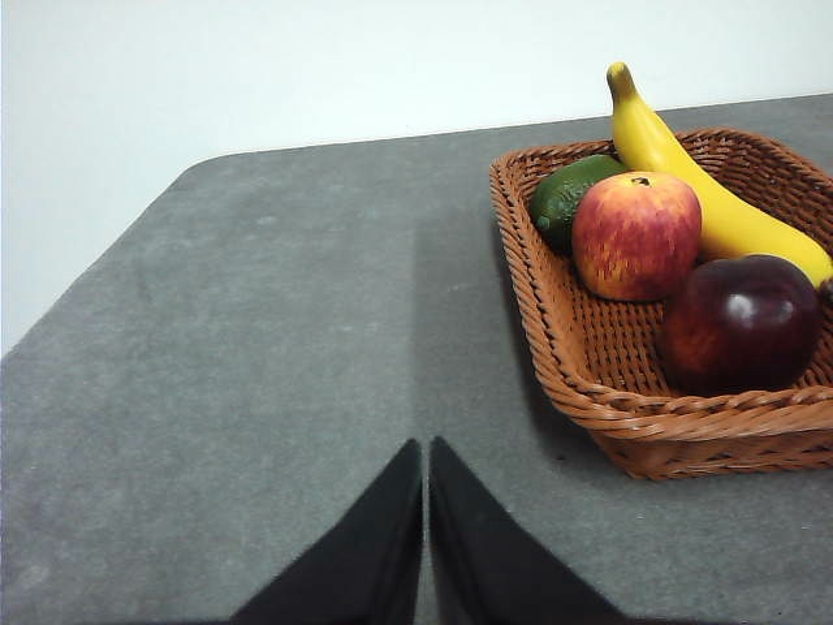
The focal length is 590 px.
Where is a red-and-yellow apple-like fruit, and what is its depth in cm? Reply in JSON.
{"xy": [638, 222], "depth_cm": 31.1}
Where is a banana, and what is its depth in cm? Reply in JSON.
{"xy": [738, 228], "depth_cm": 33.7}
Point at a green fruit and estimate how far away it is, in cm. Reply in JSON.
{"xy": [553, 205], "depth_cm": 37.6}
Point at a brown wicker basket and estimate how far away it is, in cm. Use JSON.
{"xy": [591, 344], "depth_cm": 31.9}
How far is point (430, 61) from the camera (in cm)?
66.2
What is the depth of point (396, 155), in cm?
66.0
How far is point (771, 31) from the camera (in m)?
0.652
